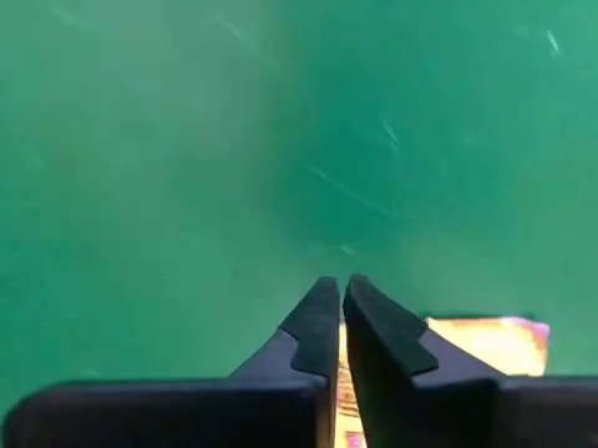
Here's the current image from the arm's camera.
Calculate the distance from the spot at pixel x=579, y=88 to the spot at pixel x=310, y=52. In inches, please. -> 3.1in.
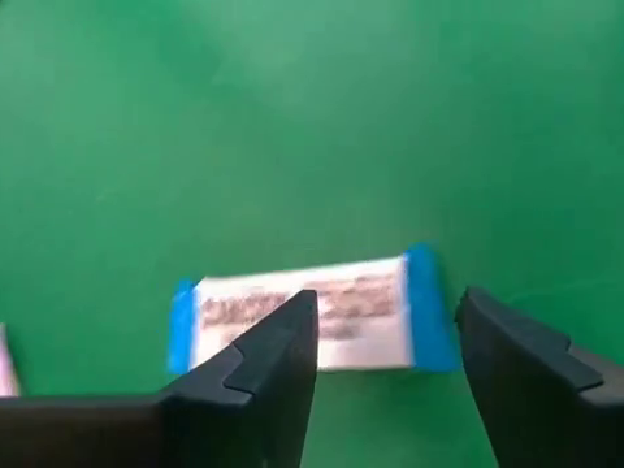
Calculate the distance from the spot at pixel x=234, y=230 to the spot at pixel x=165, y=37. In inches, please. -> 3.9in.
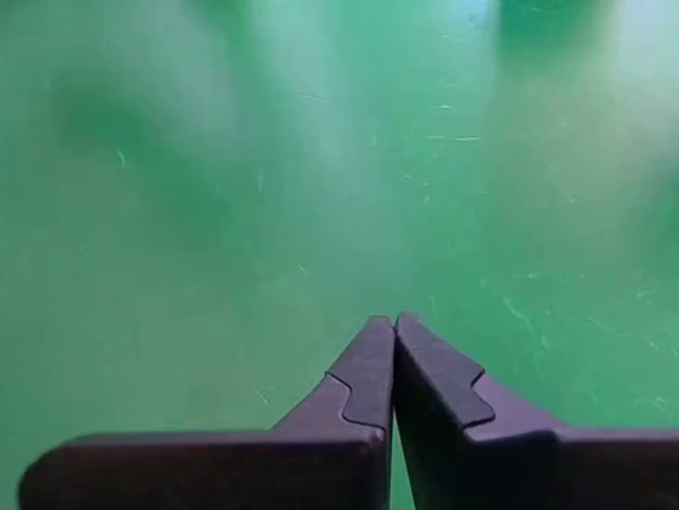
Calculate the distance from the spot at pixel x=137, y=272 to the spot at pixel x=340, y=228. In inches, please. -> 5.0in.
